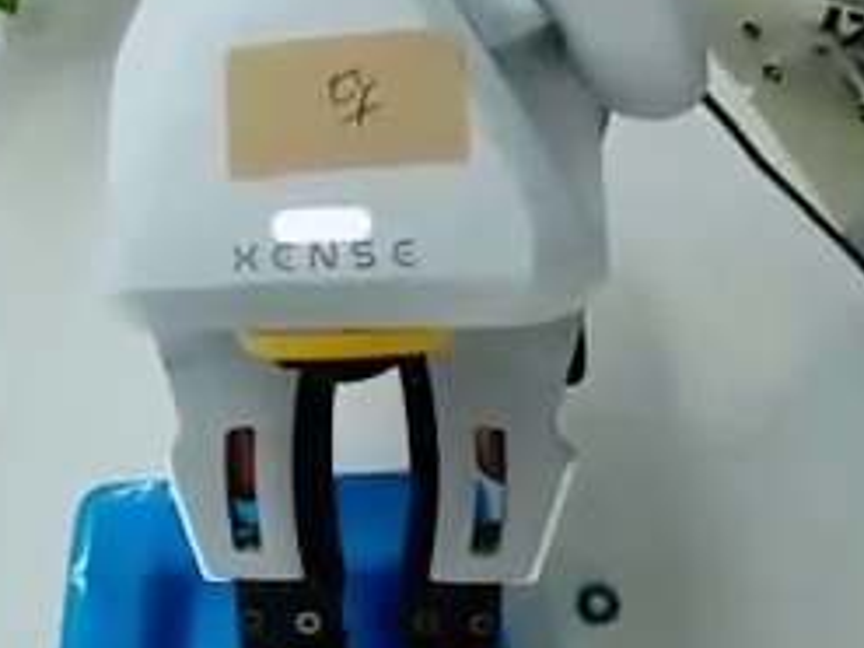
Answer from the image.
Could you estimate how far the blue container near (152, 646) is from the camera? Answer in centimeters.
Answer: 22.6 centimeters
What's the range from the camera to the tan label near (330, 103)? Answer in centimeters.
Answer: 7.5 centimeters
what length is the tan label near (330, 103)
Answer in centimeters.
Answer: 2.6 centimeters
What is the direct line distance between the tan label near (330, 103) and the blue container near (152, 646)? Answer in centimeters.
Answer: 20.6 centimeters
